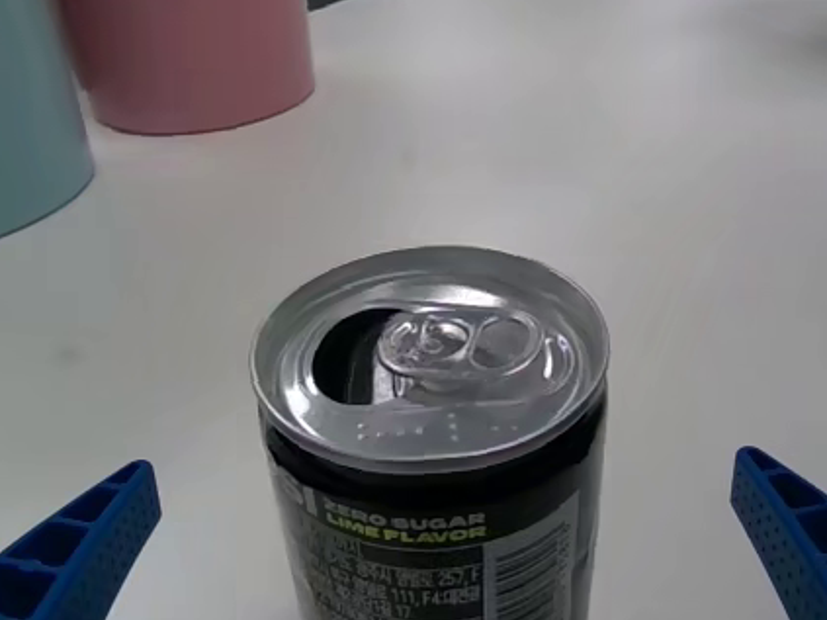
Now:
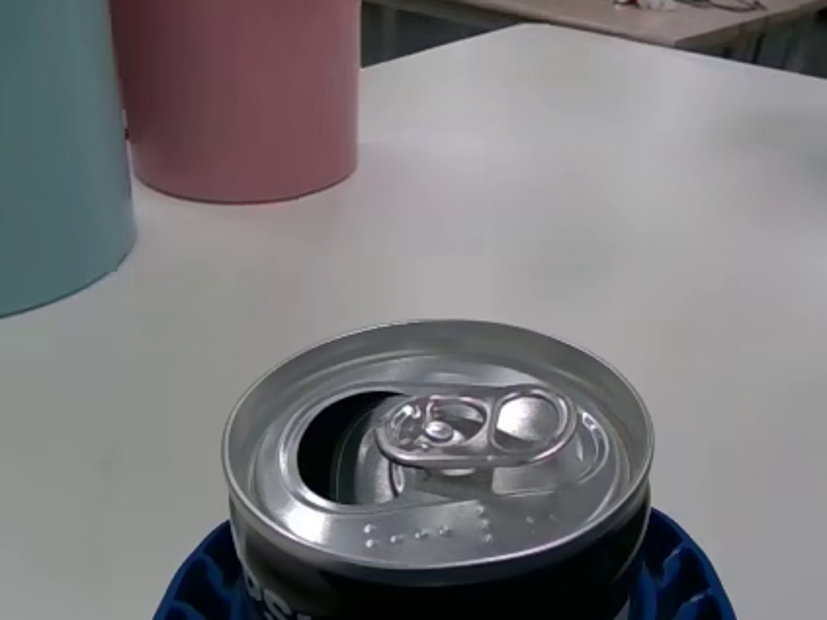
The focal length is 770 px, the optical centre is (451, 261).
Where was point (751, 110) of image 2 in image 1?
[720, 3]
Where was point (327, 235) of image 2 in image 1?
[285, 153]
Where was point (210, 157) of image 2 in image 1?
[162, 90]
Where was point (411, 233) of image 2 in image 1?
[368, 143]
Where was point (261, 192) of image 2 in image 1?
[218, 121]
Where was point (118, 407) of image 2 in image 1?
[74, 316]
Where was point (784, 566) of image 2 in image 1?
[730, 387]
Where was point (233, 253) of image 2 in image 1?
[191, 177]
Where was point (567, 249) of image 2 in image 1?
[525, 141]
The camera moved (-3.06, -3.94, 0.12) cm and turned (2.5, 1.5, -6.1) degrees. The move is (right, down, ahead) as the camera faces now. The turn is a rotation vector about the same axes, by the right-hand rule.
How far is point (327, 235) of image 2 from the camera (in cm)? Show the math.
In image 1: (285, 153)
Lens distortion: small
Corrected for the turn = (285, 153) rotated by (-2.5, -1.5, 6.1) degrees = (275, 168)
Shift in y = 168 - 235 = -67 px
Pixels from centre = 168 - 261 = -93 px
Depth = (focal length * move down - pixels from centre * move ahead) / shift = (770 * (-3.94) - (-93) * 0.12) / (-67) = (-3033.8 - (-11.16)) / (-67) = -3022.64 / (-67) = 45.1 cm
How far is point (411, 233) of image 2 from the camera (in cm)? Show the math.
In image 1: (368, 143)
Lens distortion: small
Corrected for the turn = (368, 143) rotated by (-2.5, -1.5, 6.1) degrees = (359, 168)
Shift in y = 168 - 233 = -65 px
Pixels from centre = 168 - 261 = -93 px
Depth = (focal length * move down - pixels from centre * move ahead) / shift = (770 * (-3.94) - (-93) * 0.12) / (-65) = (-3033.8 - (-11.16)) / (-65) = -3022.64 / (-65) = 46.5 cm
